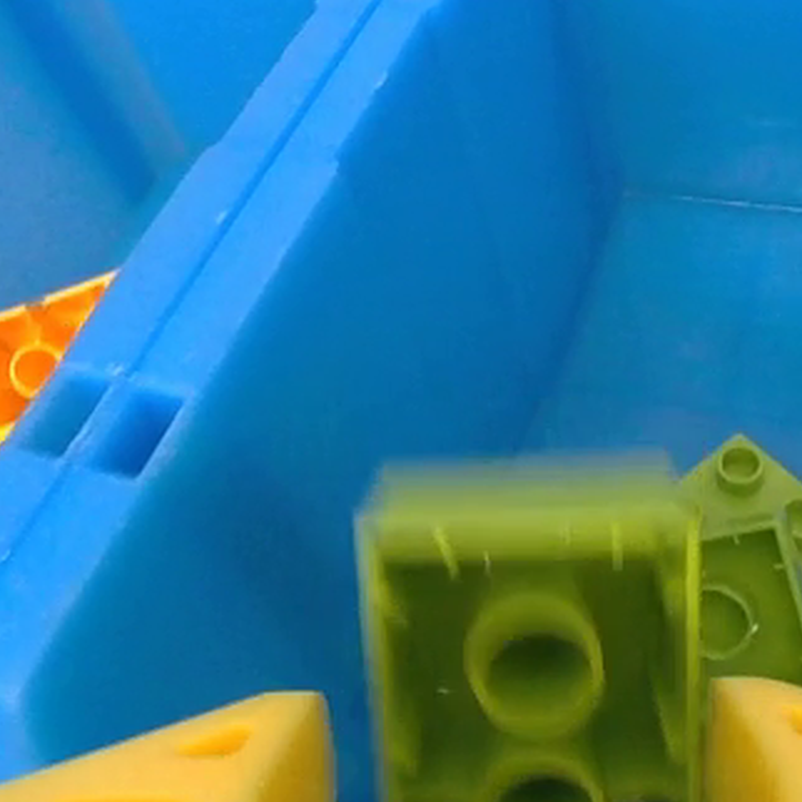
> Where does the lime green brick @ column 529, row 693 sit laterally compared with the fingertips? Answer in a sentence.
That's 1 millimeter to the right.
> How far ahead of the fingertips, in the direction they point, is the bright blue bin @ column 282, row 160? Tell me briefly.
67 millimeters along the approach axis.
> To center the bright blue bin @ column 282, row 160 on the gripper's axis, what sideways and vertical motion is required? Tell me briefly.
Just 32 millimeters to the left and 39 millimeters up.
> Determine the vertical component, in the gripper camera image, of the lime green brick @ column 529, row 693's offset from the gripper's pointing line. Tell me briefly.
Should be 3 millimeters up.
